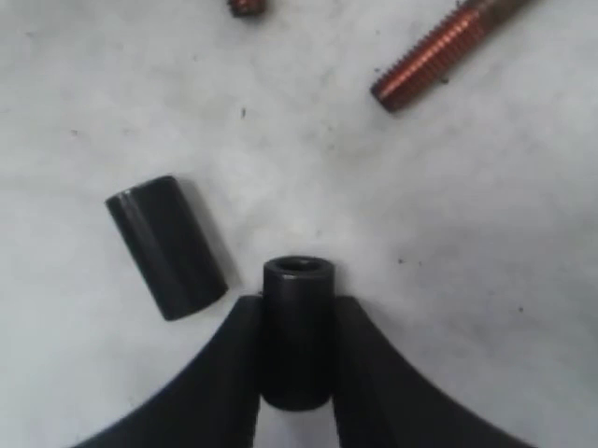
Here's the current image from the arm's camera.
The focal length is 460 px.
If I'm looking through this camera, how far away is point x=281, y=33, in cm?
I'd estimate 11.1 centimeters.

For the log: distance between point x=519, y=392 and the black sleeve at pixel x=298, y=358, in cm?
Straight line: 6.1 centimeters.

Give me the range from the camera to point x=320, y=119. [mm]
Roughly 114 millimeters from the viewpoint.

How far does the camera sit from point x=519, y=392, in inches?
Depth: 4.7 inches.

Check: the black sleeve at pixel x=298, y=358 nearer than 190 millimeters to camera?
yes

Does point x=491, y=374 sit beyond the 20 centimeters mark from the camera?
no

